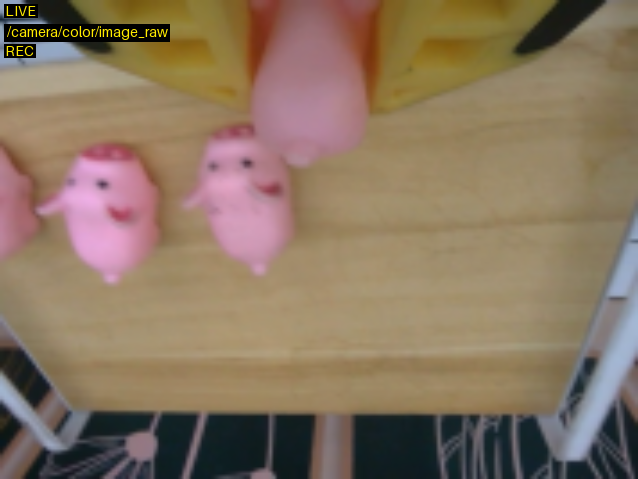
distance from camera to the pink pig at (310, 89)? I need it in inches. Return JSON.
{"value_in": 3.0}

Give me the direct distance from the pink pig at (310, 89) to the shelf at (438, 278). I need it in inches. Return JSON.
{"value_in": 4.6}

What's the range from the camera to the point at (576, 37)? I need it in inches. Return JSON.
{"value_in": 4.5}

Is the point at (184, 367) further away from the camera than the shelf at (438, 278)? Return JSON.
{"value": true}

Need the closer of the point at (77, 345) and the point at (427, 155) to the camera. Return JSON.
{"value": "point at (427, 155)"}

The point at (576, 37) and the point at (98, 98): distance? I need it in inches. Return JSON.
{"value_in": 6.1}

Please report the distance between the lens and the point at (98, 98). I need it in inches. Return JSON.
{"value_in": 5.4}

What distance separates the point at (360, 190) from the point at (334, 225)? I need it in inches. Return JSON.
{"value_in": 0.7}

